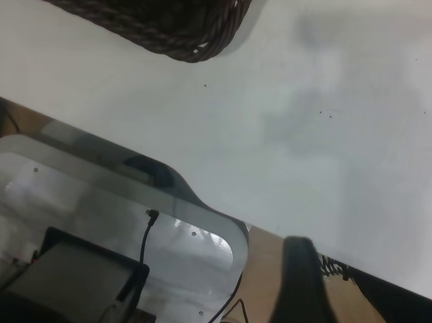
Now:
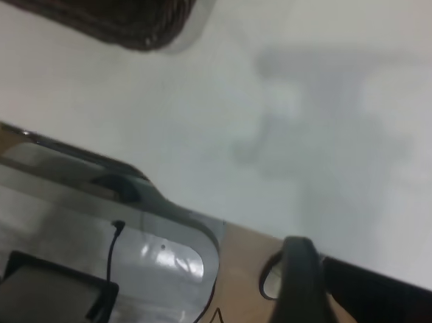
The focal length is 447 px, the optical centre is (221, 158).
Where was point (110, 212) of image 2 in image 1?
[144, 195]
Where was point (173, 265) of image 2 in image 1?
[203, 252]
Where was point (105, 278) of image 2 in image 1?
[138, 260]
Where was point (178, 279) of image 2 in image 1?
[207, 265]
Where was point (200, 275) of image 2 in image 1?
[229, 264]
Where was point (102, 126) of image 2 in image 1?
[142, 124]
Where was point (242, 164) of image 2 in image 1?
[282, 171]
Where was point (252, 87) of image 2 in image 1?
[298, 94]
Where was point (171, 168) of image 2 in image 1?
[209, 170]
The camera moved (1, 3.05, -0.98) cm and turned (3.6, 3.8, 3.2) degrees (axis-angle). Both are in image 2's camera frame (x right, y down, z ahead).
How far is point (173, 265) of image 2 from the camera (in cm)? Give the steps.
In image 1: (203, 252)
Lens distortion: small
Corrected for the turn = (203, 252) rotated by (-3.6, -3.8, -3.2) degrees = (179, 284)
Shift in y = 284 - 265 = 19 px
Pixels from centre = 284 - 158 = 126 px
Depth = (focal length * move down - pixels from centre * move ahead) / shift = (447 * 3.05 - 126 * (-0.98)) / 19 = (1363.35 - (-123.48)) / 19 = 1486.83 / 19 = 78.3 cm
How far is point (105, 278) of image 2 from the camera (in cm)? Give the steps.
In image 1: (138, 260)
Lens distortion: small
Corrected for the turn = (138, 260) rotated by (-3.6, -3.8, -3.2) degrees = (112, 297)
Shift in y = 297 - 278 = 19 px
Pixels from centre = 297 - 158 = 139 px
Depth = (focal length * move down - pixels from centre * move ahead) / shift = (447 * 3.05 - 139 * (-0.98)) / 19 = (1363.35 - (-136.22)) / 19 = 1499.57 / 19 = 78.9 cm
